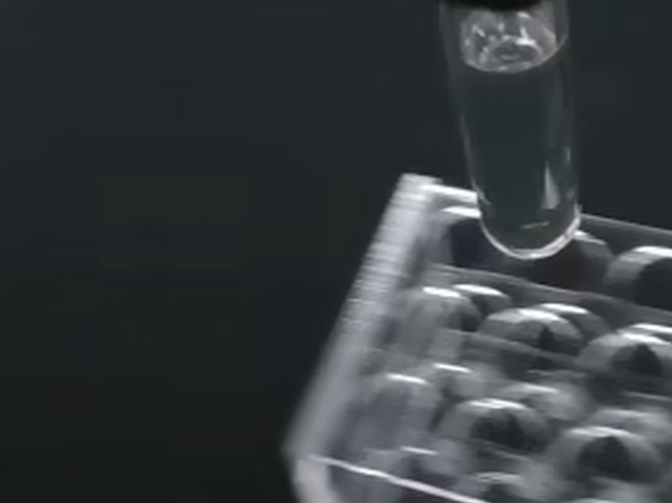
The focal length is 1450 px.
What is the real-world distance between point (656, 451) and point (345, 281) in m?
0.10

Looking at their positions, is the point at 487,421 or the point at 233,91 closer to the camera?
the point at 487,421

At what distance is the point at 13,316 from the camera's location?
1.445 feet

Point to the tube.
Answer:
(518, 124)

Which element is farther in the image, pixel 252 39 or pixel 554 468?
pixel 252 39

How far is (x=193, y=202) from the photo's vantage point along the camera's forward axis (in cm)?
45.8

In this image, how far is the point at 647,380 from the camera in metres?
0.39

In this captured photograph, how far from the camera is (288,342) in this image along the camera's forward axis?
0.42 m

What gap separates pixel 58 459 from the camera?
41.0 centimetres

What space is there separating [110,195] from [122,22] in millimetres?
79

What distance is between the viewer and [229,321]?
0.43m

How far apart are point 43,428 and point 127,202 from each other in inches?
3.24

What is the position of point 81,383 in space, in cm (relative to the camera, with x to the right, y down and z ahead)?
(-7.4, 3.9, 42.4)

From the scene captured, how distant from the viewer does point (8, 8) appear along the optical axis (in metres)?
0.52

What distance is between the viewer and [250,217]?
45.1 centimetres

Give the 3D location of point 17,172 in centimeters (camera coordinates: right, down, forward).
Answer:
(-10.5, -2.6, 47.5)

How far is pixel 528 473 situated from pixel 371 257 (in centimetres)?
8.5
